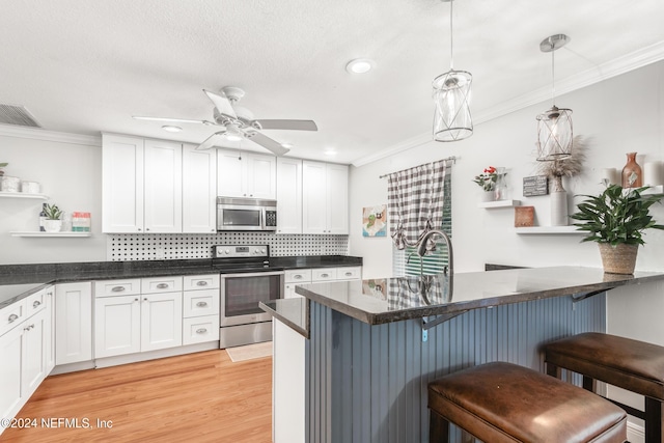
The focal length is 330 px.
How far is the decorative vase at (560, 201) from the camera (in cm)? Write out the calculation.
Endpoints: (558, 176), (559, 226)
True span ~ 35.8 cm
Span in the image = sqrt((559 - 558)**2 + (226 - 176)**2) = 50 px
Depth = focal length * true span / span in the image = 330 * 35.8 / 50 = 236.3 cm
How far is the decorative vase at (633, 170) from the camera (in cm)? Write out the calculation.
Endpoints: (631, 152), (632, 187)
True span ~ 22.0 cm
Span in the image = sqrt((632 - 631)**2 + (187 - 152)**2) = 35 px
Depth = focal length * true span / span in the image = 330 * 22.0 / 35 = 207.4 cm
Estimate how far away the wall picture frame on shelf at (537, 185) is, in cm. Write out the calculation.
Endpoints: (522, 186), (548, 186)
True span ~ 20.5 cm
Span in the image = 548 - 522 = 26 px
Depth = focal length * true span / span in the image = 330 * 20.5 / 26 = 260.2 cm
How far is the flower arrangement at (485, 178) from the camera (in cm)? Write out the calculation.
Endpoints: (488, 166), (488, 191)
True span ~ 22.5 cm
Span in the image = 191 - 166 = 25 px
Depth = focal length * true span / span in the image = 330 * 22.5 / 25 = 297.0 cm
